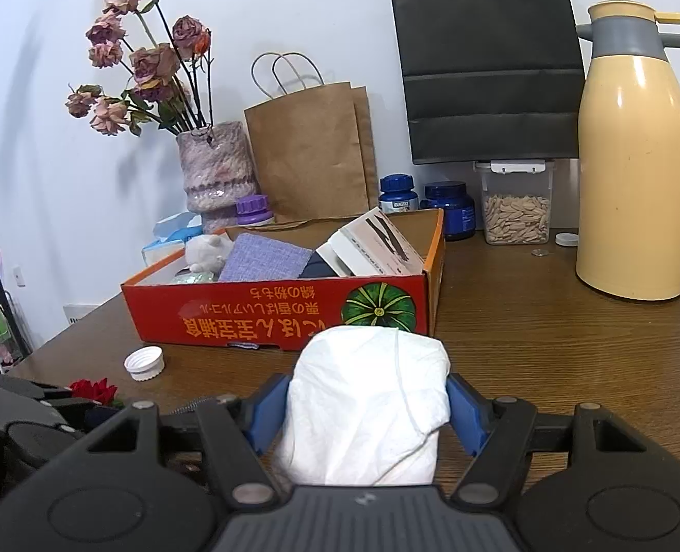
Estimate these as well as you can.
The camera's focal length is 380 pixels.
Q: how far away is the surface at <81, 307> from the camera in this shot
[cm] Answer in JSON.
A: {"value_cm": 107.0}
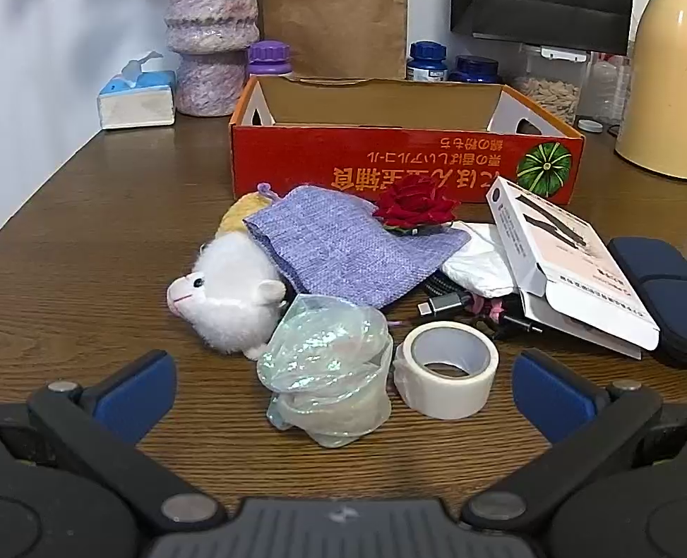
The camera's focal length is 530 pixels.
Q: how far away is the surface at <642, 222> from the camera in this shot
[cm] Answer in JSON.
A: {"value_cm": 45.8}
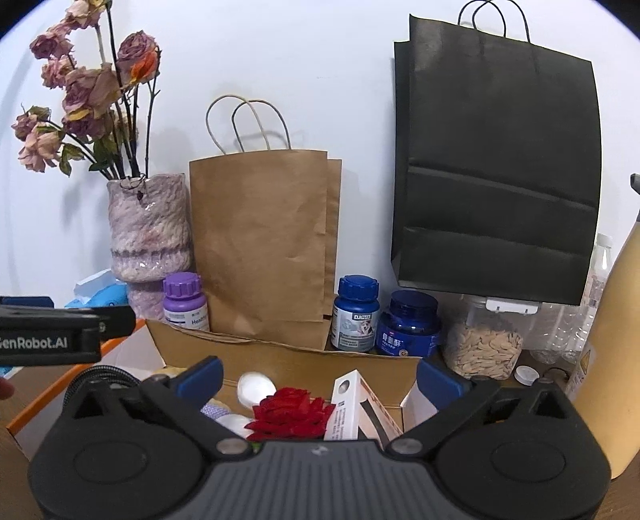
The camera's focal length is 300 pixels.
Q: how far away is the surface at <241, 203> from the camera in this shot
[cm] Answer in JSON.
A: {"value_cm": 35.1}
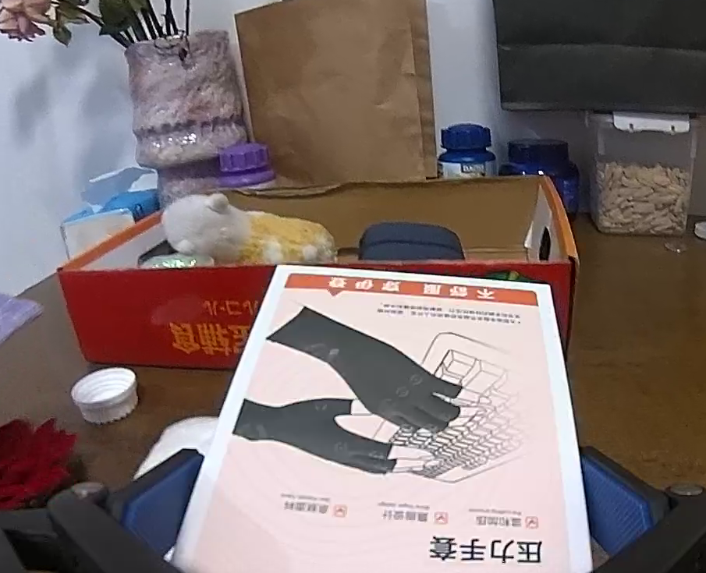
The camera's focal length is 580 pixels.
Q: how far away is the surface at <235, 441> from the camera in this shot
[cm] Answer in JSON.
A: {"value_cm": 12.8}
